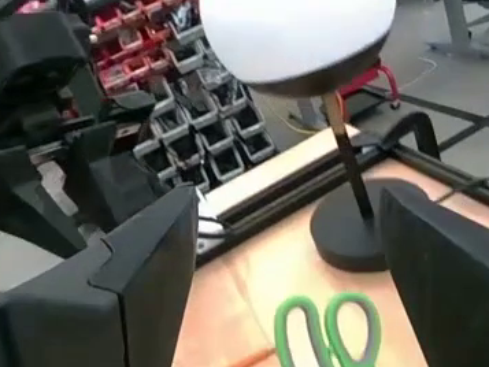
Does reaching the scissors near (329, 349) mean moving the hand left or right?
right
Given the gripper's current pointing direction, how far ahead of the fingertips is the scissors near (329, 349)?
~12.8 centimetres
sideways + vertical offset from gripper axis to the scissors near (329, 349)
right 4.6 centimetres, then down 18.7 centimetres
